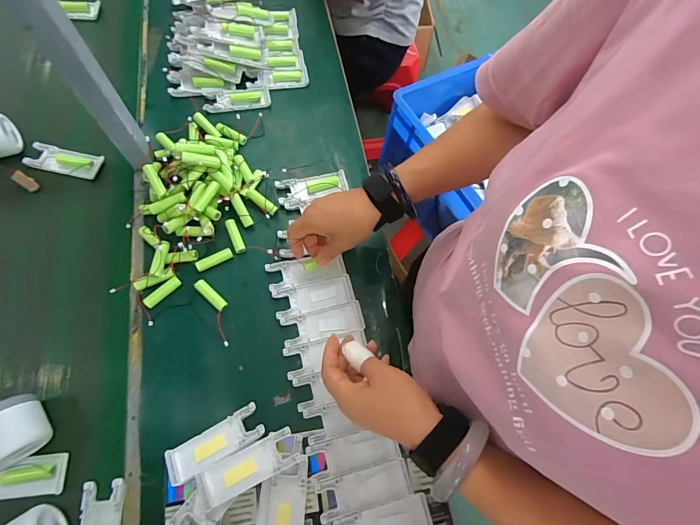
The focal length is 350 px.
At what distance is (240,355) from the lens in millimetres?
448

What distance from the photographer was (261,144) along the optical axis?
1.852ft

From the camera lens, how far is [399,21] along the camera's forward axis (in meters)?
0.85

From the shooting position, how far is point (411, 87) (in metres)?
0.70

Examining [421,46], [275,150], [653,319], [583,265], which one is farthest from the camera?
[421,46]

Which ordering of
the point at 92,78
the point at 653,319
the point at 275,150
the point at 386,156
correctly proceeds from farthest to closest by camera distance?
the point at 386,156, the point at 275,150, the point at 92,78, the point at 653,319

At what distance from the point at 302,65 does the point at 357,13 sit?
0.31 m

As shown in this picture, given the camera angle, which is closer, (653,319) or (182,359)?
(653,319)

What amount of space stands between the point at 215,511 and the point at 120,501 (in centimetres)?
11.5

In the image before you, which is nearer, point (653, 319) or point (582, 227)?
point (653, 319)

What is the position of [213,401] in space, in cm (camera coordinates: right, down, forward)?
(-16.4, 16.7, 42.0)

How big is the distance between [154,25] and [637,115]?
2.635 ft

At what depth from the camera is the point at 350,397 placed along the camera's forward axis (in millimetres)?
316

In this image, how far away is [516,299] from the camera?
7.98 inches

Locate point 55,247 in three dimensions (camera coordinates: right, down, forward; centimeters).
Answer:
(-43.1, -2.1, 51.3)

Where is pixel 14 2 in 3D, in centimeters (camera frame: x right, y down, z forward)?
(-29.4, -22.8, 30.7)

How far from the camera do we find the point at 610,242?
0.548ft

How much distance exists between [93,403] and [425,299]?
42.4 cm

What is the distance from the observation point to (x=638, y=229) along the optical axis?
160mm

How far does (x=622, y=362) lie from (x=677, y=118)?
109mm

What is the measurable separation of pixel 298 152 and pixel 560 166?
449 millimetres

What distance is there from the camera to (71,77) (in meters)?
0.38
